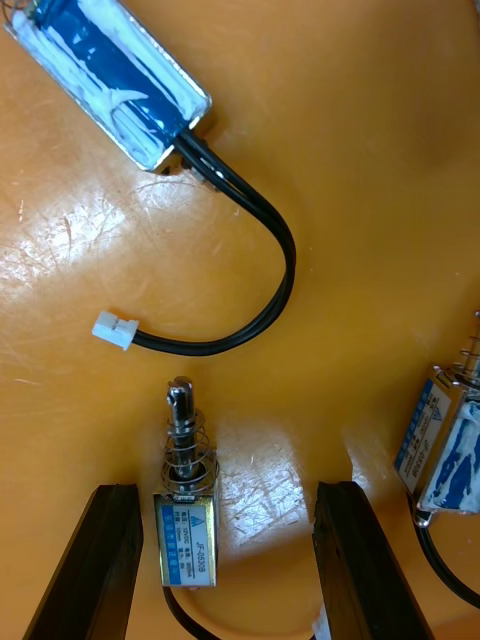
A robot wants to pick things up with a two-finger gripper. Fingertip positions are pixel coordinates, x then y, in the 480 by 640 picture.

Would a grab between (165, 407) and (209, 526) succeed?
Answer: No

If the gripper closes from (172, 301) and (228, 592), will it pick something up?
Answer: Yes

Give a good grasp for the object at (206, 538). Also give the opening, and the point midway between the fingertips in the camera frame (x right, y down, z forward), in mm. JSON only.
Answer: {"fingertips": [[114, 473], [265, 467]], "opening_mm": 37, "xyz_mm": [-10, 39, 95]}

